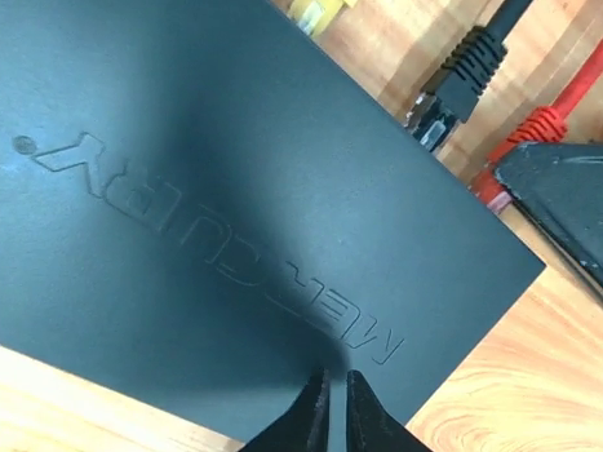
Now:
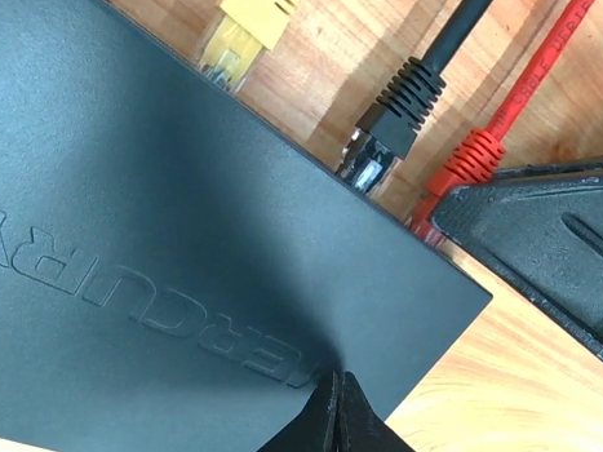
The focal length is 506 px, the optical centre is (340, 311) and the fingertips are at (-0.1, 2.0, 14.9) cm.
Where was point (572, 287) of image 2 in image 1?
out of view
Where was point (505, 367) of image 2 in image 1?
[551, 353]
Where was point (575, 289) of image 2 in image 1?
out of view
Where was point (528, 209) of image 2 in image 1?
[591, 173]
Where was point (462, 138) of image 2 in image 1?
[525, 116]
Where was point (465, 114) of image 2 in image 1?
[526, 92]
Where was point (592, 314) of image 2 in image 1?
out of view
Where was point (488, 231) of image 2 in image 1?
[549, 190]
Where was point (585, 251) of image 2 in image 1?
out of view
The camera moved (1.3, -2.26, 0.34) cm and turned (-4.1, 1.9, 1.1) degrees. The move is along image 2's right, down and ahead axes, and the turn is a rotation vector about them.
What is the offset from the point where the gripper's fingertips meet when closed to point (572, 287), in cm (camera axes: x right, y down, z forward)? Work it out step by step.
In image 1: out of view, so can't triangulate
Estimated depth ≈ 14.1 cm
Right of the camera = (x - centre x) × depth / focal length = (572 - 340) × 14.1 / 506 = 6.5 cm
Down from the camera = (y - centre y) × depth / focal length = (287 - 311) × 14.1 / 506 = -0.7 cm
Offset = (right, down, depth) - fingertips = (6.5, -0.7, 14.1) - (-0.1, 2.0, 14.9) = (6.6, -2.7, -0.8) cm
Is that point where the fingertips would close? no
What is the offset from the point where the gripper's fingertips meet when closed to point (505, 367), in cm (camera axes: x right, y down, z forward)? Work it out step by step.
In image 1: (551, 353)
Lens distortion: small
Without the rotation = (551, 353) rotated by (4.1, -1.9, -1.1) degrees = (531, 313)
Shift in y = 313 - 367 = -54 px
Pixels from centre = 313 - 311 = 2 px
Depth = (focal length × move down - pixels from centre × move ahead) / shift = (506 × (-2.26) - 2 × 0.34) / (-54) = (-1143.56 - 0.68) / (-54) = -1144.24 / (-54) = 21.2 cm
Right of the camera = (x - centre x) × depth / focal length = (505 - 340) × 21.2 / 506 = 6.9 cm
Down from the camera = (y - centre y) × depth / focal length = (367 - 311) × 21.2 / 506 = 2.3 cm
Offset = (right, down, depth) - fingertips = (6.9, 2.3, 21.2) - (-0.1, 2.0, 14.9) = (7.0, 0.3, 6.3) cm
Is that point where the fingertips would close? no
